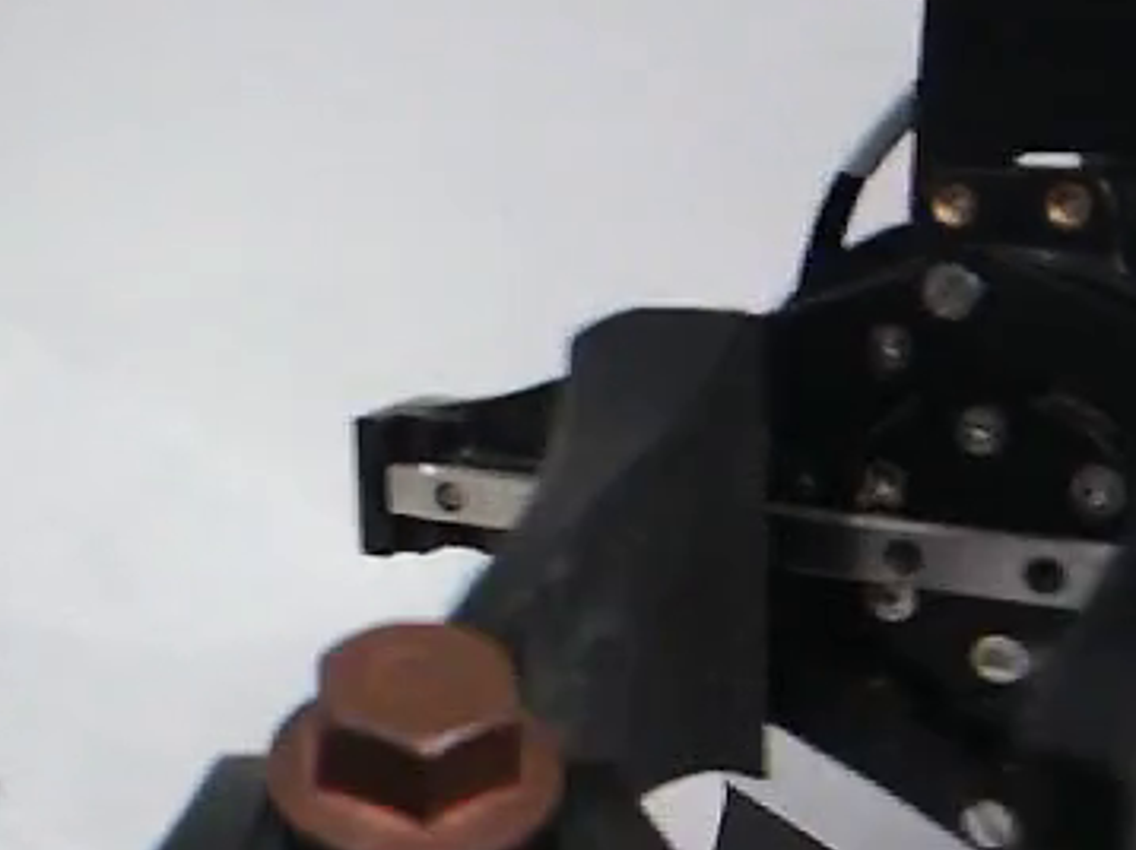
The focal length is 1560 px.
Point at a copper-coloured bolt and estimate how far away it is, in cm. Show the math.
Location: (417, 765)
Endpoints: (274, 748), (556, 748)
Size in pixels = 556 − 274 = 282 px
True size ≈ 1.9 cm
Distance from the camera = focal length × true size ÷ size in pixels = 1560 × 1.9 ÷ 282 = 10.5 cm
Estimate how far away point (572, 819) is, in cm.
10.5
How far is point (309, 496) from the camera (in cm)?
77.1
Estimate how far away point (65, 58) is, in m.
0.75
